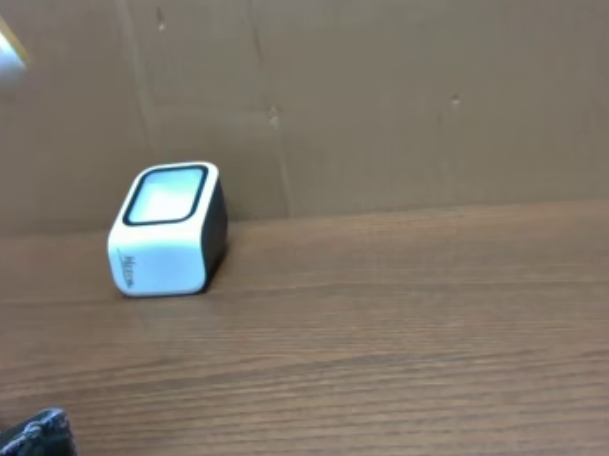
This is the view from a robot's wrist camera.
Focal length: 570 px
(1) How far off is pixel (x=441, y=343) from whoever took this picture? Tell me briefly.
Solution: Looks like 39.9 cm.
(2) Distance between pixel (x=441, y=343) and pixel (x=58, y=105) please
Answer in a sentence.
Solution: The distance is about 50.8 cm.
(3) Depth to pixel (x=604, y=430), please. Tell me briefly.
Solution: About 30.4 cm from the camera.
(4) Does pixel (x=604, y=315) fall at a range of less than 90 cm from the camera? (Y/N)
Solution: Y
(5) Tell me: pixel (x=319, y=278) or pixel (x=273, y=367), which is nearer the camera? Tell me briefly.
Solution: Pixel (x=273, y=367), by the look of it.
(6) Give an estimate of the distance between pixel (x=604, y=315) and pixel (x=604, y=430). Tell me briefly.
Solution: Around 11.6 cm.
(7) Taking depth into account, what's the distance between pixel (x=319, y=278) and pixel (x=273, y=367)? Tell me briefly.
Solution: 12.5 cm
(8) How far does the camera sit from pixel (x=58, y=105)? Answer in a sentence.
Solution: Its depth is about 66.2 cm.
